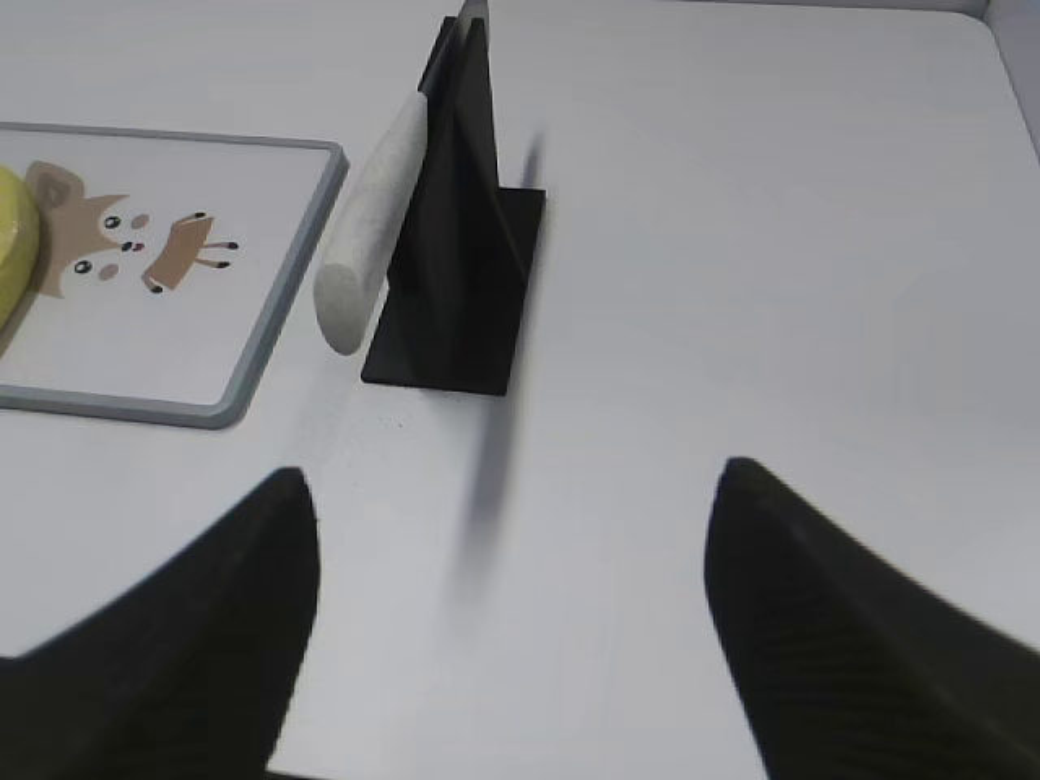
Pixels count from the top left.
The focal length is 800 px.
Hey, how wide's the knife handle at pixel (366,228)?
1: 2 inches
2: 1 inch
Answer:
2
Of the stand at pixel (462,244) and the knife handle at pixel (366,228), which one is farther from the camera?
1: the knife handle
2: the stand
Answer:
2
